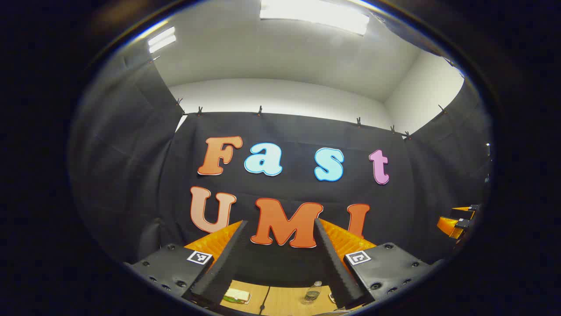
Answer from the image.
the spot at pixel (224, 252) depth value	71 mm
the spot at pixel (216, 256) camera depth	65 mm
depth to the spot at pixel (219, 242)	84 mm
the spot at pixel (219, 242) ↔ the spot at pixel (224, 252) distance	16 mm
